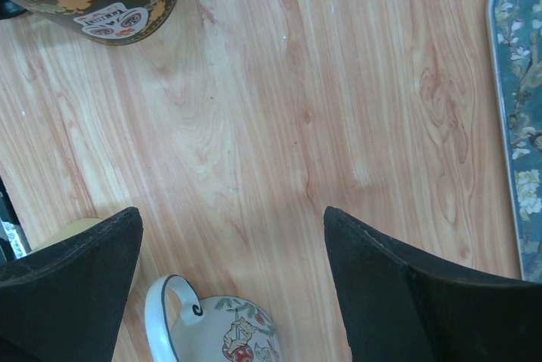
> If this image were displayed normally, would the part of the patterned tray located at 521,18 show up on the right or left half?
Right.
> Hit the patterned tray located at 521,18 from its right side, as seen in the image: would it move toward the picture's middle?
Yes.
